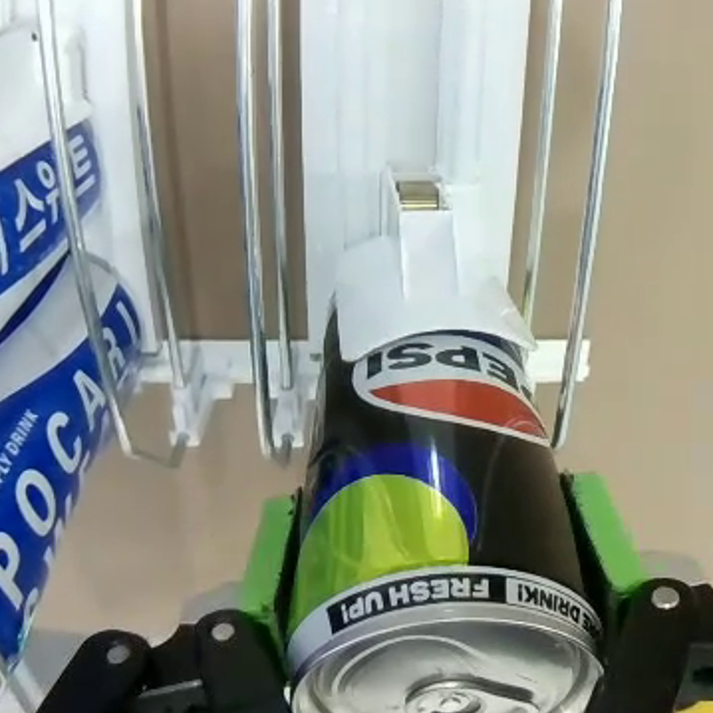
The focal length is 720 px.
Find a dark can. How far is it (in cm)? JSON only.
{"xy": [441, 632], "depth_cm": 9.6}
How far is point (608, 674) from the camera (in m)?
0.09
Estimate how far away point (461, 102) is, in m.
0.20
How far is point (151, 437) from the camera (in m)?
0.26
